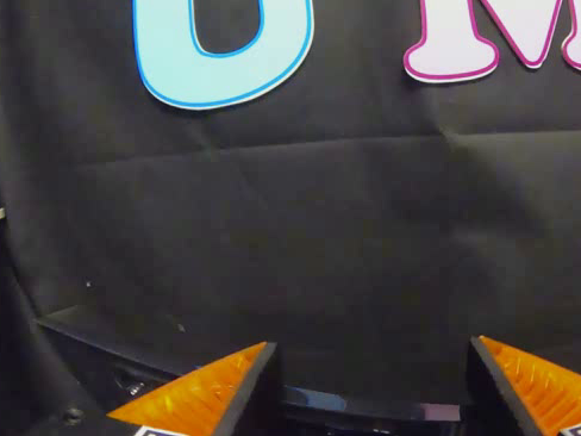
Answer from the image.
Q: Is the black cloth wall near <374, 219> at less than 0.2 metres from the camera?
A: Nope.
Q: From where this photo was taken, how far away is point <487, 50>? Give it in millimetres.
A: Looks like 378 millimetres.
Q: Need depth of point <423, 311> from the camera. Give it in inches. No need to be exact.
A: Depth: 20 inches.
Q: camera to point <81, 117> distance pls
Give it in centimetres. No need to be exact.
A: It's about 57 centimetres away.
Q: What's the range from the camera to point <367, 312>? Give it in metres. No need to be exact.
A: It's about 0.54 metres away.
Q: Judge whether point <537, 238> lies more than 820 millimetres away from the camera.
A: Nope.
